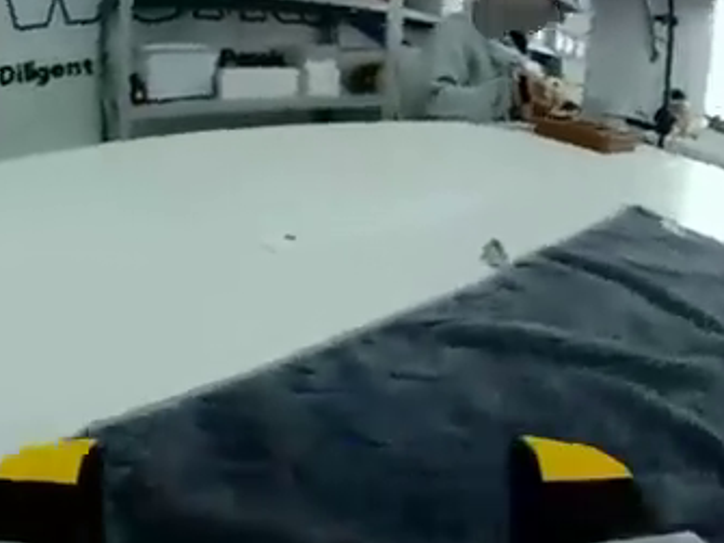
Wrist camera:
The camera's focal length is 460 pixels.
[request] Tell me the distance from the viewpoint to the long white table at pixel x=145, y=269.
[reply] 31.5 centimetres
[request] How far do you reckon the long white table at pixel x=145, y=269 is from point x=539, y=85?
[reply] 140.0 centimetres
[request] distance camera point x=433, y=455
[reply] 17.7 centimetres
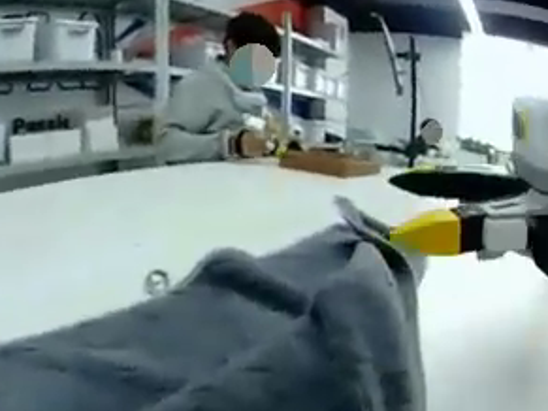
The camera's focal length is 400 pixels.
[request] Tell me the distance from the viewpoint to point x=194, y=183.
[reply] 92.3 centimetres
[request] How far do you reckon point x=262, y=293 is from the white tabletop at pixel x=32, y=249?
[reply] 29.9 centimetres
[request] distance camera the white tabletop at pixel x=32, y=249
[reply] 42.3 centimetres
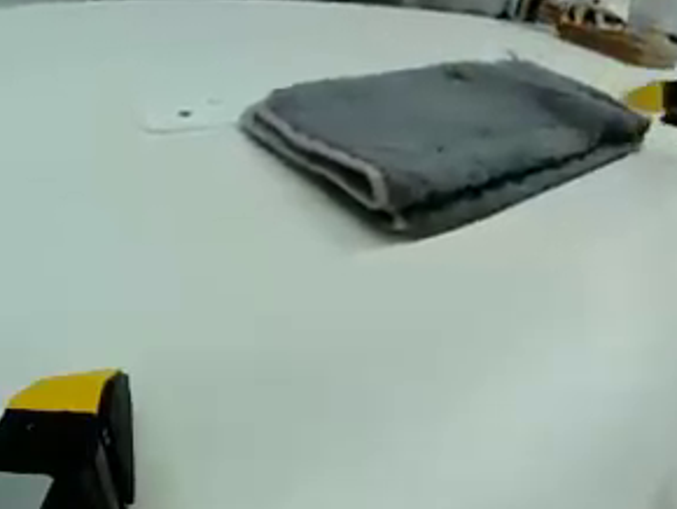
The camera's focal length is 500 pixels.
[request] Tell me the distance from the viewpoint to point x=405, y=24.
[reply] 85.4 centimetres
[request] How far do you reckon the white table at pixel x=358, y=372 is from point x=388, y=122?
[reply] 16.9 centimetres
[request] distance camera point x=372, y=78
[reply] 35.2 centimetres
